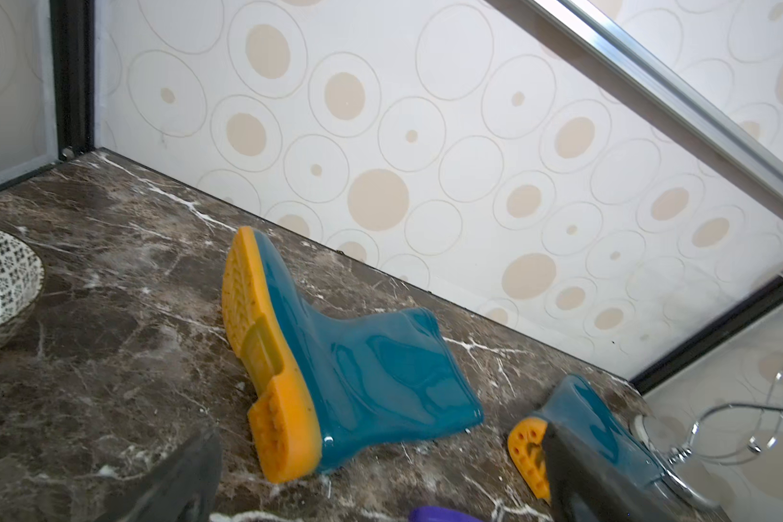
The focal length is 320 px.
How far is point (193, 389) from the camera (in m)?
0.283
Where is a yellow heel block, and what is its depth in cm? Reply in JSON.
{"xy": [283, 416], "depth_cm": 24.2}
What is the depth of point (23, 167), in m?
0.417
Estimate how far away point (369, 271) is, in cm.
55.2
